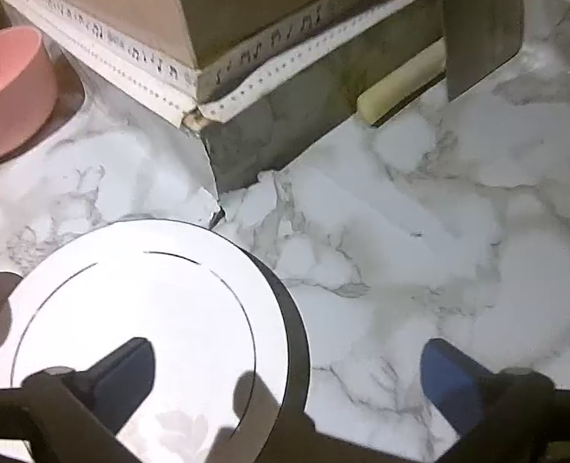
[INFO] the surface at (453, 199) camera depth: 26.3 cm
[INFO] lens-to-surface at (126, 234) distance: 26.4 cm
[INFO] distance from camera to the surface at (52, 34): 33.4 cm
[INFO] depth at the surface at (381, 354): 21.9 cm
